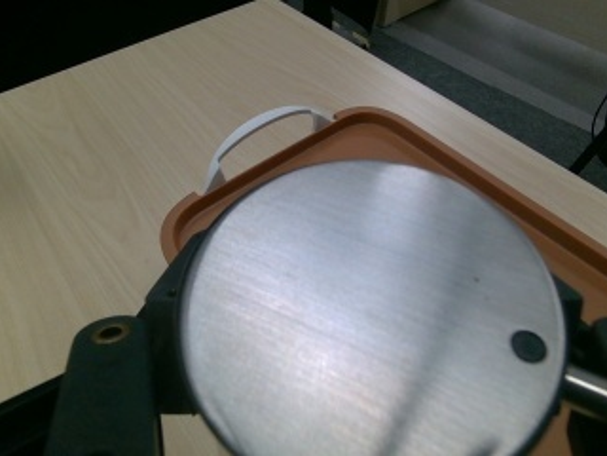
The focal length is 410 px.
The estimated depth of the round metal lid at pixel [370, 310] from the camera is 65 mm.
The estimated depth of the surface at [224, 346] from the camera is 61 mm.
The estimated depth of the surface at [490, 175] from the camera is 247 mm.
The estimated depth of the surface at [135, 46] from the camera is 530 mm.
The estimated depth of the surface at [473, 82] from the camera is 1559 mm.
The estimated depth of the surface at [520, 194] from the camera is 238 mm.
